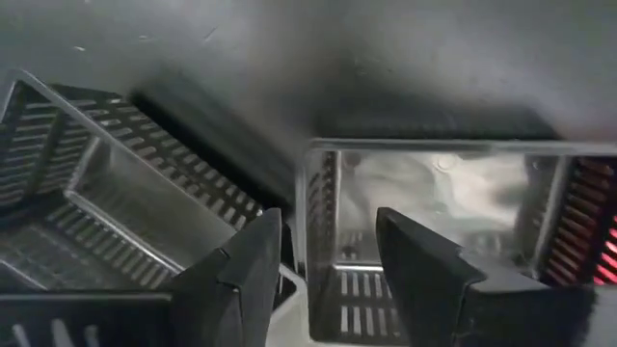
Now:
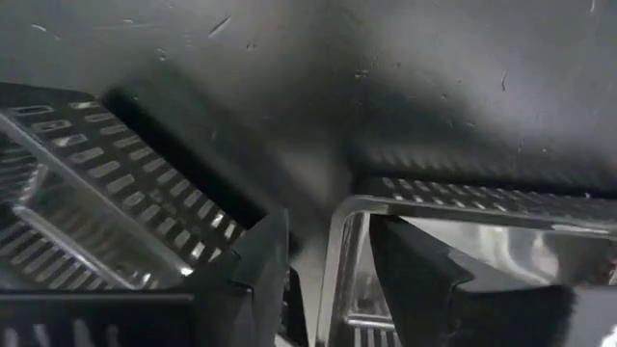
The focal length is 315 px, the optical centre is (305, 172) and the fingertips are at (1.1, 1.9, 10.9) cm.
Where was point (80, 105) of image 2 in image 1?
[113, 101]
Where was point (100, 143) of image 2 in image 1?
[129, 125]
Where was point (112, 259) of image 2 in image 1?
[144, 231]
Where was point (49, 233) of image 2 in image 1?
[92, 211]
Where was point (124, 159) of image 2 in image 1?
[147, 137]
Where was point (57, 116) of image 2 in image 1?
[99, 106]
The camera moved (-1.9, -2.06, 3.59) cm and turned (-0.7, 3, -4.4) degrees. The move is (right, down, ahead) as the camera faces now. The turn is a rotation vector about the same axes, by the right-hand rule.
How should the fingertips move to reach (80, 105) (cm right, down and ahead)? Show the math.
In image 1: (113, 101)
Lens distortion: small
Without the rotation = (113, 101) rotated by (0.7, -3, 4.4) degrees = (95, 79)
Parallax in y = 79 - 105 = -26 px
Pixels from centre = 79 - 172 = -93 px
Depth = (focal length * move down - pixels from centre * move ahead) / parallax = (315 * (-2.06) - (-93) * 3.59) / (-26) = (-648.9 - (-333.87)) / (-26) = -315.03 / (-26) = 12.1 cm
Right of the camera ~ -8.8 cm
Down from the camera ~ -2.6 cm
Offset = (right, down, depth) - fingertips = (-8.8, -2.6, 12.1) - (1.1, 1.9, 10.9) = (-9.9, -4.5, 1.2) cm
Is that point where the fingertips would close? no
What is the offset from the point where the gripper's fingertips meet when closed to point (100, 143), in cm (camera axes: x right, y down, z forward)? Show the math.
In image 1: (129, 125)
Lens distortion: small
Without the rotation = (129, 125) rotated by (0.7, -3, 4.4) degrees = (111, 105)
Parallax in y = 105 - 143 = -38 px
Pixels from centre = 105 - 172 = -67 px
Depth = (focal length * move down - pixels from centre * move ahead) / parallax = (315 * (-2.06) - (-67) * 3.59) / (-38) = (-648.9 - (-240.53)) / (-38) = -408.37 / (-38) = 10.7 cm
Right of the camera = (x - centre x) * depth / focal length = (100 - 305) * 10.7 / 315 = -7.0 cm
Down from the camera = (y - centre y) * depth / focal length = (143 - 172) * 10.7 / 315 = -1.0 cm
Offset = (right, down, depth) - fingertips = (-7.0, -1.0, 10.7) - (1.1, 1.9, 10.9) = (-8.1, -2.9, -0.2) cm
Is that point where the fingertips would close? no
